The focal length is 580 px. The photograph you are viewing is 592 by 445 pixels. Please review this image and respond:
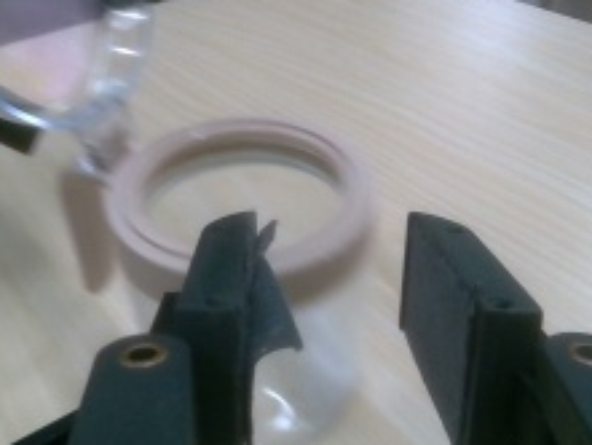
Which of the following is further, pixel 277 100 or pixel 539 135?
pixel 277 100

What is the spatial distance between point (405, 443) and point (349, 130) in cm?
21.0

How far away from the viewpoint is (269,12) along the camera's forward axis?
50.8 cm

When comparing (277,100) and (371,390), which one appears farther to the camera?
(277,100)

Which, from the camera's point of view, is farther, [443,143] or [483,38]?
[483,38]

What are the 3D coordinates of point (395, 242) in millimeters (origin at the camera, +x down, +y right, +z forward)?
(10, 48, 286)

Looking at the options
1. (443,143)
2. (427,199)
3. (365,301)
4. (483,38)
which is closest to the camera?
(365,301)

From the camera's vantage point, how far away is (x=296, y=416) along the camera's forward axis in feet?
0.70

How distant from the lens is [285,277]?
144 mm

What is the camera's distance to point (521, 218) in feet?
0.98

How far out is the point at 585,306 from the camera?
0.834ft

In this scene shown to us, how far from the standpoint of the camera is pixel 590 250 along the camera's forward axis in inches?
11.06

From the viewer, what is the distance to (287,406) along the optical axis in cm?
21.5

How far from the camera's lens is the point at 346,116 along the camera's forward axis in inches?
14.84

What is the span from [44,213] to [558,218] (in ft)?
0.88

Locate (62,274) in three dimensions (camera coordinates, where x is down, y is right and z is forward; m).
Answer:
(0.025, -0.112, 0.274)

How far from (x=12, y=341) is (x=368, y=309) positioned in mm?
153

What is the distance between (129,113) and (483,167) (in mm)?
227

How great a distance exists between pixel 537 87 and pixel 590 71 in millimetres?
50

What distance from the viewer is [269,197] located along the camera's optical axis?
313 millimetres

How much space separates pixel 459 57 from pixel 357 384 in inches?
11.82

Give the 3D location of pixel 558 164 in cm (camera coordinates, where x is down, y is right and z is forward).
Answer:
(-3.3, 14.9, 33.4)

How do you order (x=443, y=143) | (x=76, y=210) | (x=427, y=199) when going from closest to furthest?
(x=76, y=210) → (x=427, y=199) → (x=443, y=143)
